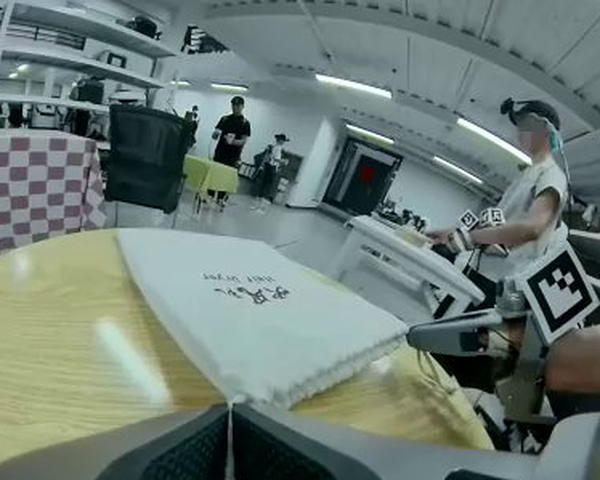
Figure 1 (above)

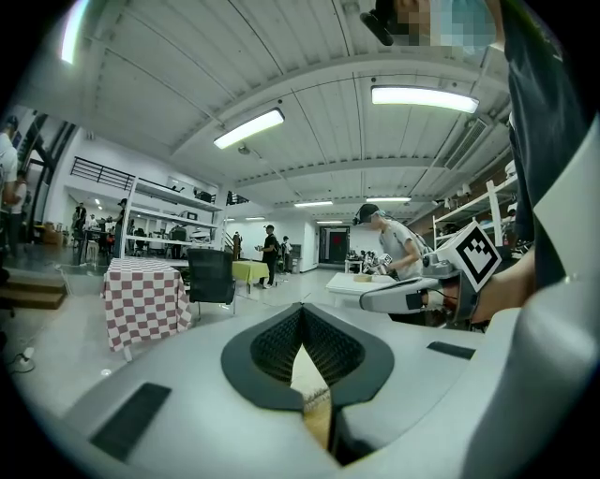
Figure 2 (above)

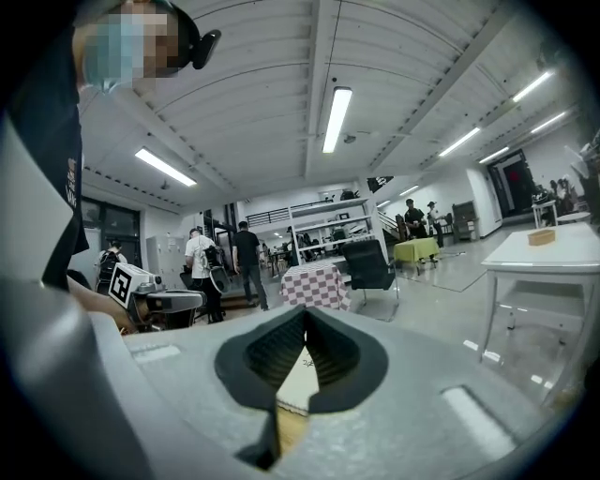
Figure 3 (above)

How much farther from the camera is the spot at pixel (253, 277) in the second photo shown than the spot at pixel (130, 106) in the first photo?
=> 1.89m.
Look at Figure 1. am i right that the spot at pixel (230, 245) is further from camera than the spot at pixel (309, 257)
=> No.
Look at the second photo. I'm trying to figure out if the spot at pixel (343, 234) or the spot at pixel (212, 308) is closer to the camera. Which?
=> The spot at pixel (212, 308).
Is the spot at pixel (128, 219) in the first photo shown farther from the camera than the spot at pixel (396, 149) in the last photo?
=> No.
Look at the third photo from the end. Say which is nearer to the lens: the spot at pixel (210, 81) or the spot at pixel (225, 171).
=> The spot at pixel (225, 171).
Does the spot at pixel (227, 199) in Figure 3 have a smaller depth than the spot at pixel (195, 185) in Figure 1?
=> No.
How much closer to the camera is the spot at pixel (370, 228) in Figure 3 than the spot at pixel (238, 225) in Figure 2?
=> 2.89m.
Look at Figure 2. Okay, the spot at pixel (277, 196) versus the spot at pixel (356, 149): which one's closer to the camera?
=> The spot at pixel (356, 149).
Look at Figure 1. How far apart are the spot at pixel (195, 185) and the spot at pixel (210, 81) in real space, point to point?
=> Roughly 4.77m.
